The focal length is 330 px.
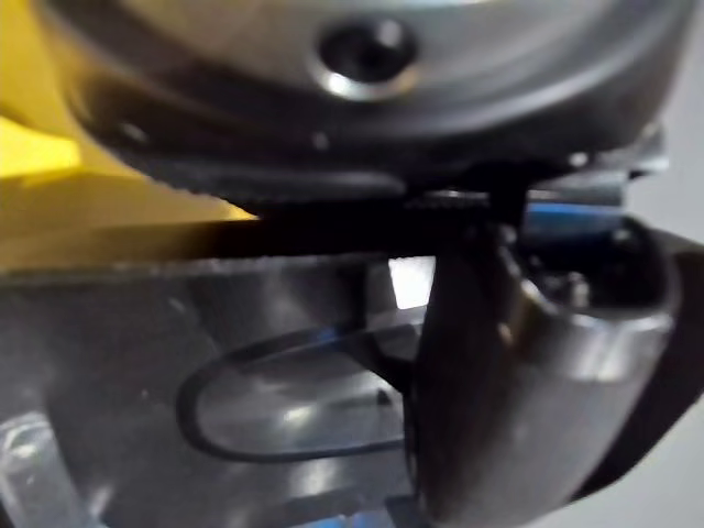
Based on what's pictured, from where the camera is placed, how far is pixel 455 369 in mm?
62

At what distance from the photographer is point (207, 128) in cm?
4.6

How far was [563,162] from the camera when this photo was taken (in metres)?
0.049

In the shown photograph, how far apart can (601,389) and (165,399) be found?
0.111 m

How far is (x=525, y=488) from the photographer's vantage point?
0.200 ft

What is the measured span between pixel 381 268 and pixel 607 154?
53 mm

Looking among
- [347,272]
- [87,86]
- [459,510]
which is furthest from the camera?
[347,272]

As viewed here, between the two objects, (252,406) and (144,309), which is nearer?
(144,309)

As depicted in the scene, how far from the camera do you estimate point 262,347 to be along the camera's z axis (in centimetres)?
9.6

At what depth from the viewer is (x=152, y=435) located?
106 millimetres

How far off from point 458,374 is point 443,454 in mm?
20

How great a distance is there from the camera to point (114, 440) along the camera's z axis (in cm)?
10.4

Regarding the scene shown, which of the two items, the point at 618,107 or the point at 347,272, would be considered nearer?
the point at 618,107

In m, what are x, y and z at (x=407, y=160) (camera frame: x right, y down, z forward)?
(0.006, -0.018, 0.048)

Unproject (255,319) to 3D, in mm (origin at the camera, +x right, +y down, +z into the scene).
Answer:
(-30, 10, 90)

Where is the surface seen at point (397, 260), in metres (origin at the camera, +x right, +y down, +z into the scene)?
(0.007, -0.005, 0.076)

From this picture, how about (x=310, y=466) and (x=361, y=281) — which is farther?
(x=310, y=466)

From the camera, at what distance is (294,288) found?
0.297ft

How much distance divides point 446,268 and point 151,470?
122 mm

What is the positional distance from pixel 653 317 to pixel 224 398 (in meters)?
0.111

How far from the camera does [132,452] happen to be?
0.352 feet

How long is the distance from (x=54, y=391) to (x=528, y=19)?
0.437 ft

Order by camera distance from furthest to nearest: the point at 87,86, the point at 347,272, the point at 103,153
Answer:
the point at 103,153
the point at 347,272
the point at 87,86
